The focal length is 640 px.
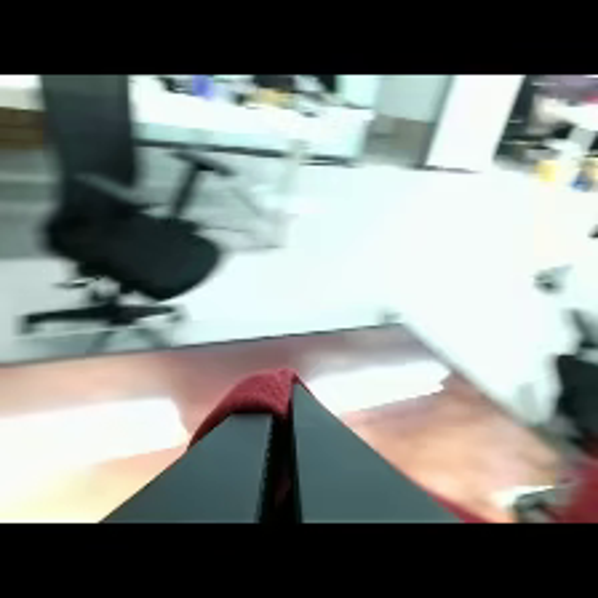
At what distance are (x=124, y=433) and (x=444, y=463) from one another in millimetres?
535

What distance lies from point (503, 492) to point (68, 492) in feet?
2.264

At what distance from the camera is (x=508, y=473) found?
111.1 cm

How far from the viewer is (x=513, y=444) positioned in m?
1.191

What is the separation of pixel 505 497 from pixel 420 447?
0.158m

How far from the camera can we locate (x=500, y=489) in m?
1.069

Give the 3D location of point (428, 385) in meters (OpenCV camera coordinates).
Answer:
(0.302, 0.155, 1.295)

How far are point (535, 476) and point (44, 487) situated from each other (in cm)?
81.1

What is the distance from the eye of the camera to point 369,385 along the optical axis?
124.2 cm

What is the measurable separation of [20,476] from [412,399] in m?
0.716

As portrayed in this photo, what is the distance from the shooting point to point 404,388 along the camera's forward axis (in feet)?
4.152

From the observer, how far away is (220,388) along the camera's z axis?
112.2 centimetres

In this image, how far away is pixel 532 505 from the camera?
0.996 metres

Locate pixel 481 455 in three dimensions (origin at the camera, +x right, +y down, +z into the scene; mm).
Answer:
(360, 259, 1138)

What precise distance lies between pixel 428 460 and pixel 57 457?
1.956 feet

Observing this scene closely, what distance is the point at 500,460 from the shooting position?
113.9 cm

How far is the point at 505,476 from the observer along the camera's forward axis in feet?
3.622

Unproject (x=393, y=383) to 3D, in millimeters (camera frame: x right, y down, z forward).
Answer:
(228, 146, 1271)
